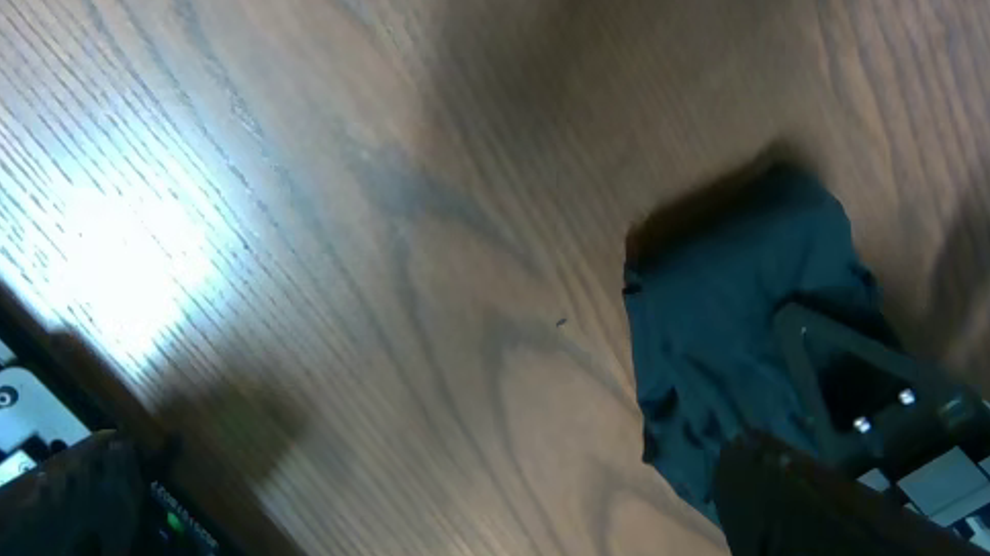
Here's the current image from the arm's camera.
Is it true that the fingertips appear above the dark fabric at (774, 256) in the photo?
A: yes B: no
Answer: B
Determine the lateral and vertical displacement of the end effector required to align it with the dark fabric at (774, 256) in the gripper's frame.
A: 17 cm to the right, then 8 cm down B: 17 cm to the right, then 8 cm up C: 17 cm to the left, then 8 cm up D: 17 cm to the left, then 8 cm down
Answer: A
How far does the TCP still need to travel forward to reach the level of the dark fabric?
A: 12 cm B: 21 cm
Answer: B
